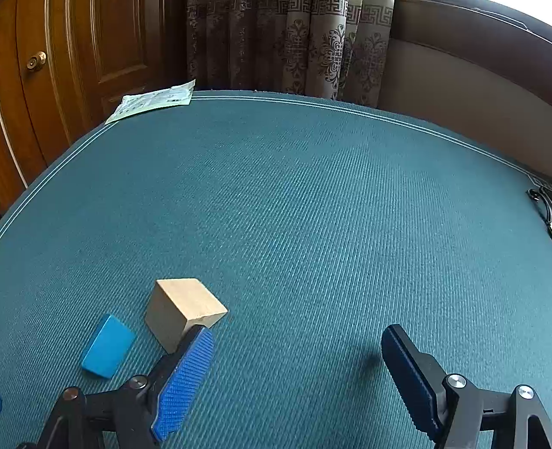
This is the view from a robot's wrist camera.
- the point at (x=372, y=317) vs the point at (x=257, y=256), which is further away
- the point at (x=257, y=256)
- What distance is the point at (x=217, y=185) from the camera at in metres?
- 0.203 m
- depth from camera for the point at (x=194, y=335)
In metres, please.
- 0.098 m
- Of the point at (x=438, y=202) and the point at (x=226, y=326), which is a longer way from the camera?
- the point at (x=438, y=202)
